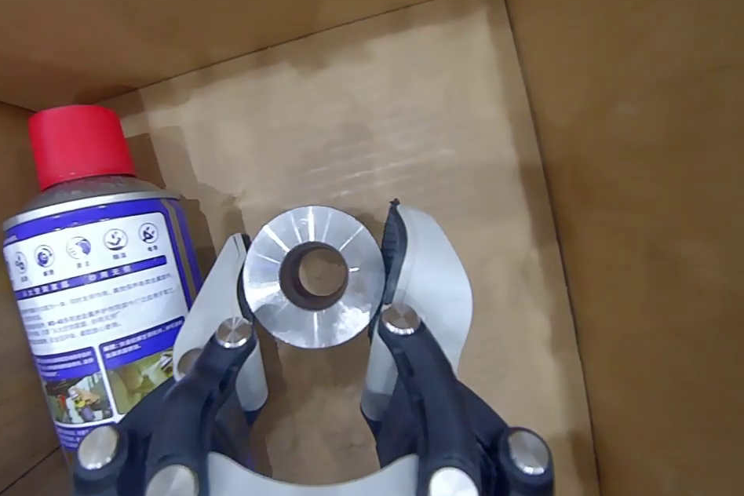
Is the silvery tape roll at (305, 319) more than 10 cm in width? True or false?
false

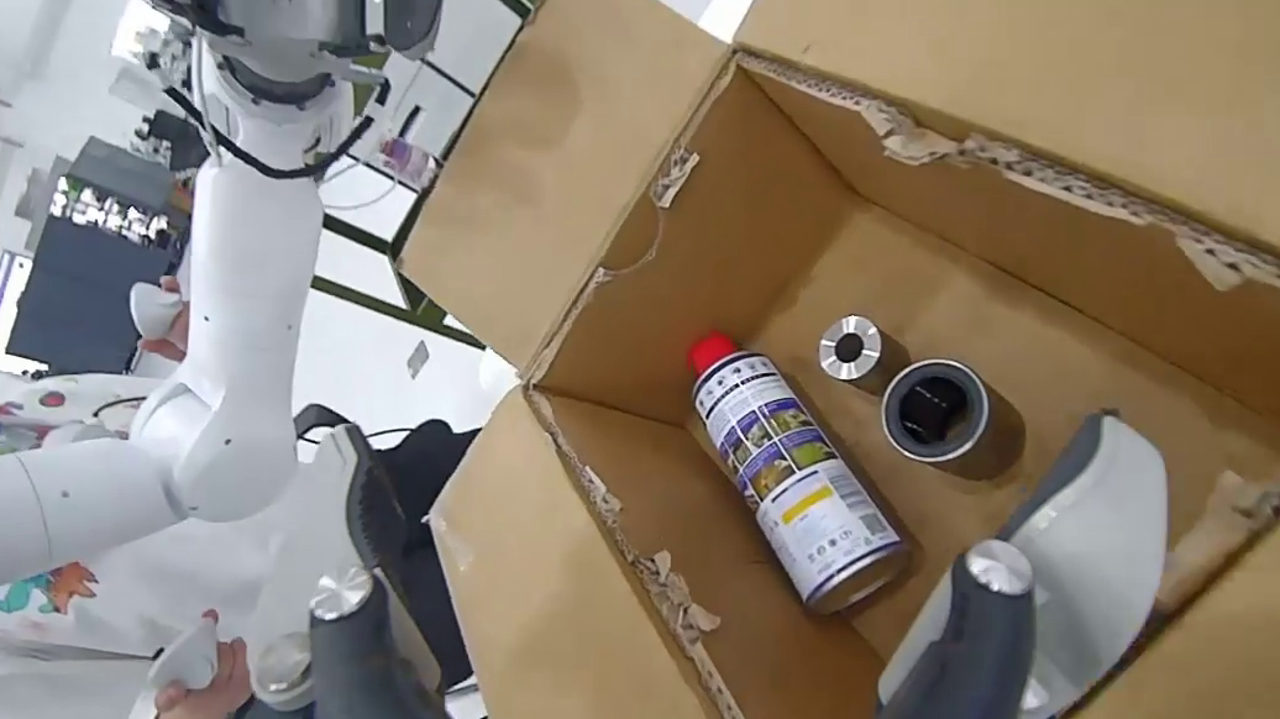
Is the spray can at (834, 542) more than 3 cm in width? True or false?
true

